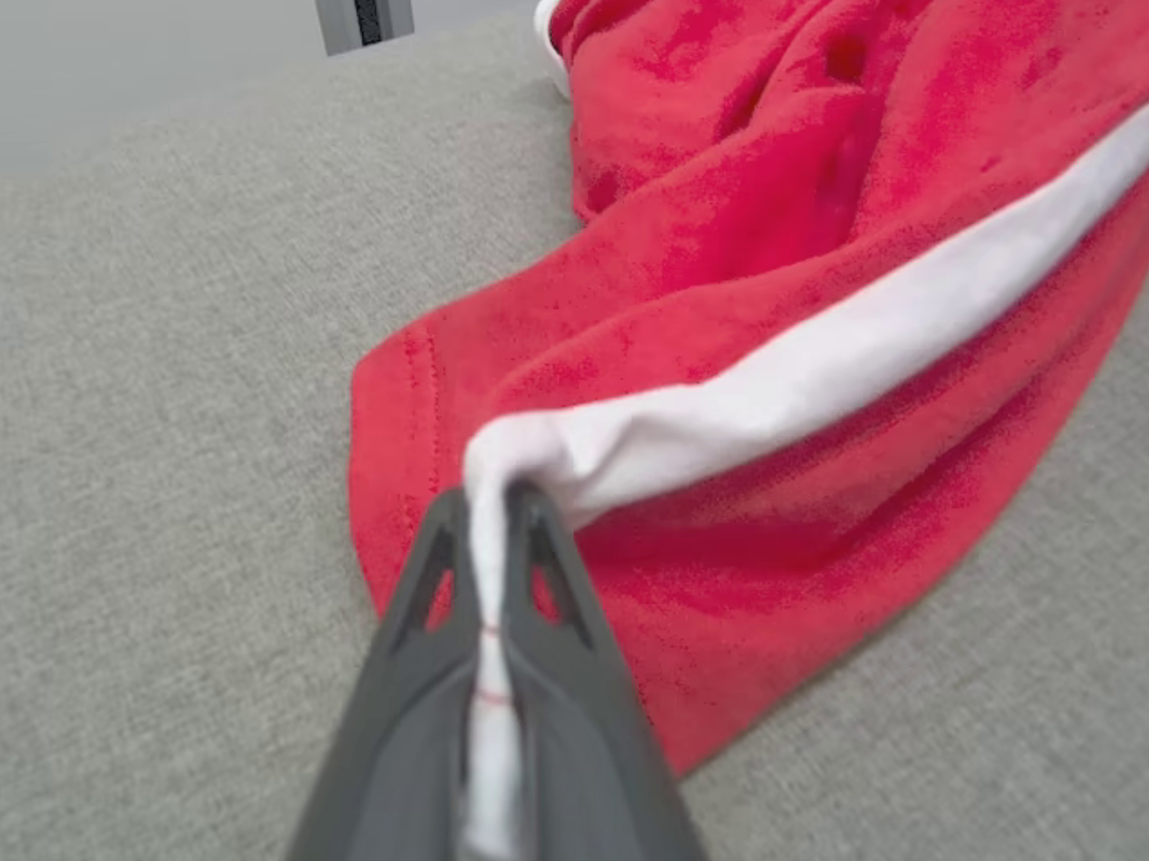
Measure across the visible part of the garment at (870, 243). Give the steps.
Real size ≈ 13.5 cm
Endpoints: (569, 71), (1093, 371)
Size in the image = √((1093 − 569)² + (371 − 71)²) = 604 px
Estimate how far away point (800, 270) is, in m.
0.124
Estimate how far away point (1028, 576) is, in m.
0.146
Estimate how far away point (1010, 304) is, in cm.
12.8
